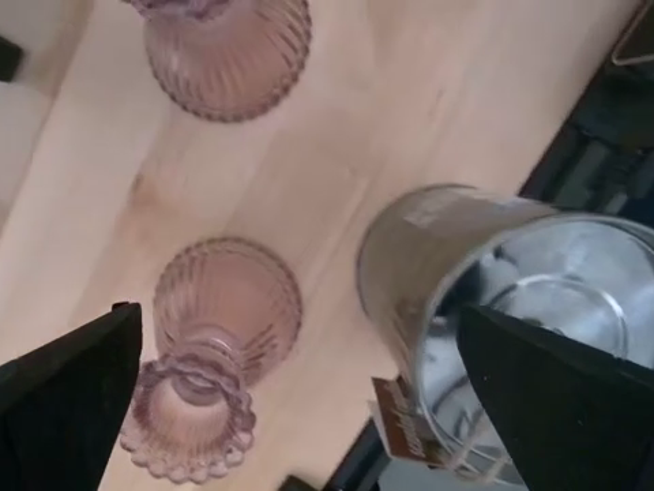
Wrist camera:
Measured sideways from the fingers, the position of the silver tin can at [508, 300] is 2 inches right.
